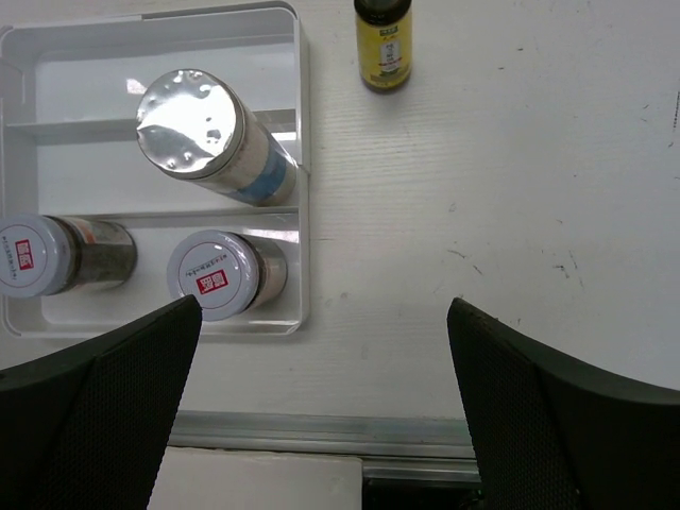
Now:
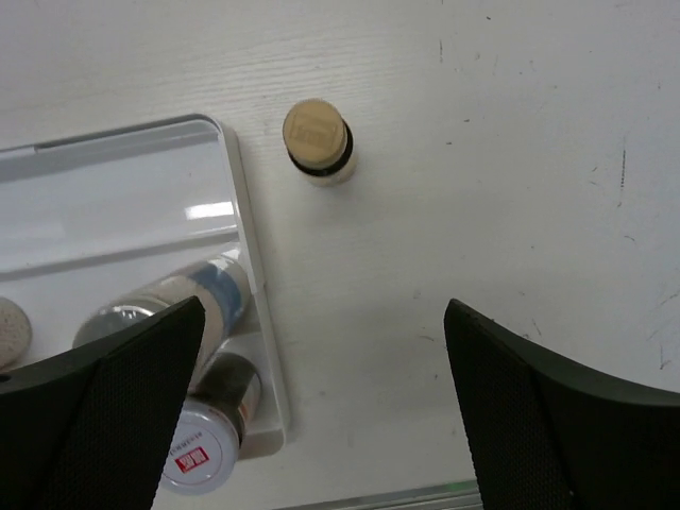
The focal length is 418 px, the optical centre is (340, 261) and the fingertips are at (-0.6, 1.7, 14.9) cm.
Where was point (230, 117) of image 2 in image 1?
[305, 24]
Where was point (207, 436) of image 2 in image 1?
[231, 259]
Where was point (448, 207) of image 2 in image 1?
[493, 128]
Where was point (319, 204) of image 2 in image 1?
[370, 109]
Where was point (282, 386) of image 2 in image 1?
[307, 279]
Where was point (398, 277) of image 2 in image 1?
[436, 189]
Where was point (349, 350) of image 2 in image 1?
[377, 254]
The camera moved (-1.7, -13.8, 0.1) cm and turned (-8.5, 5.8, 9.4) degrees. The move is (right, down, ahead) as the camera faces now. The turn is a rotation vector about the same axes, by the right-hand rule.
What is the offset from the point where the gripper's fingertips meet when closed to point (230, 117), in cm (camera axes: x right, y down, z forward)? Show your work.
Same point in image 1: (305, 24)
Lens distortion: small
Without the rotation = (305, 24) rotated by (8.5, -5.8, -9.4) degrees = (207, -58)
Parallax in y = -58 - 117 = -175 px
Pixels from centre = -58 - 261 = -319 px
Depth = (focal length * move down - pixels from centre * move ahead) / parallax = (418 * (-13.8) - (-319) * 0.1) / (-175) = (-5768.4 - (-31.9)) / (-175) = -5736.5 / (-175) = 32.8 cm
Right of the camera = (x - centre x) * depth / focal length = (230 - 340) * 32.8 / 418 = -8.6 cm
Down from the camera = (y - centre y) * depth / focal length = (117 - 261) * 32.8 / 418 = -11.3 cm
Offset = (right, down, depth) - fingertips = (-8.6, -11.3, 32.8) - (-0.6, 1.7, 14.9) = (-8.0, -13.0, 17.9) cm
If I closed now, would that point be between the fingertips? no
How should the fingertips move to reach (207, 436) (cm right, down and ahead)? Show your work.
Same point in image 1: (231, 259)
Lens distortion: small
Without the rotation = (231, 259) rotated by (8.5, -5.8, -9.4) degrees = (179, 218)
Parallax in y = 218 - 436 = -218 px
Pixels from centre = 218 - 261 = -43 px
Depth = (focal length * move down - pixels from centre * move ahead) / parallax = (418 * (-13.8) - (-43) * 0.1) / (-218) = (-5768.4 - (-4.3)) / (-218) = -5764.1 / (-218) = 26.4 cm
Right of the camera = (x - centre x) * depth / focal length = (207 - 340) * 26.4 / 418 = -8.4 cm
Down from the camera = (y - centre y) * depth / focal length = (436 - 261) * 26.4 / 418 = 11.1 cm
Offset = (right, down, depth) - fingertips = (-8.4, 11.1, 26.4) - (-0.6, 1.7, 14.9) = (-7.8, 9.4, 11.5) cm
If I closed now, would that point be between the fingertips? no
